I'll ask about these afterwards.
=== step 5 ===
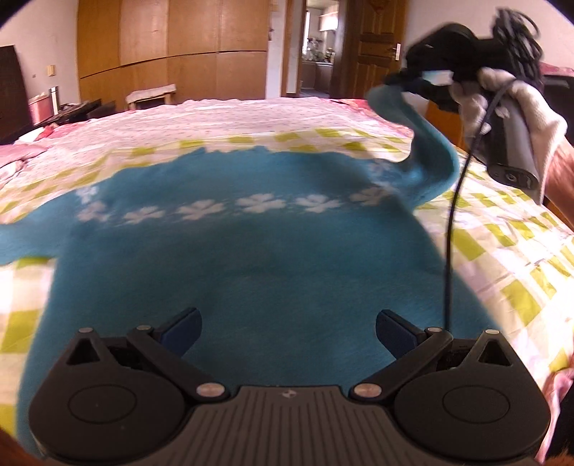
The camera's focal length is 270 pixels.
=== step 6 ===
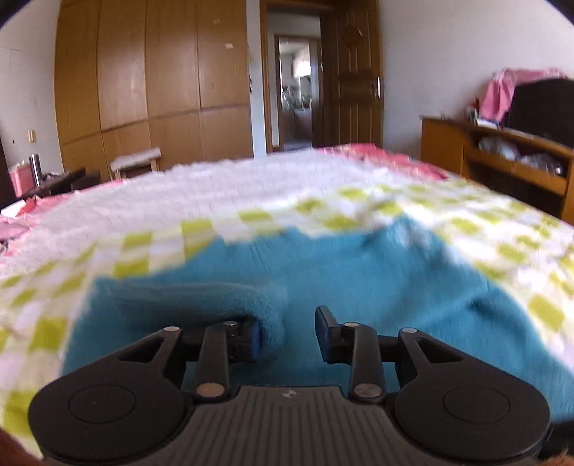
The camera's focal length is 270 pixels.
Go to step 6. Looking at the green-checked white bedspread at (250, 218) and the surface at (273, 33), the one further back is the surface at (273, 33).
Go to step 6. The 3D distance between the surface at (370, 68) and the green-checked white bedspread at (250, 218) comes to 2.425 m.
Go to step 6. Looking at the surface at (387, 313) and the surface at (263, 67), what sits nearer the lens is the surface at (387, 313).
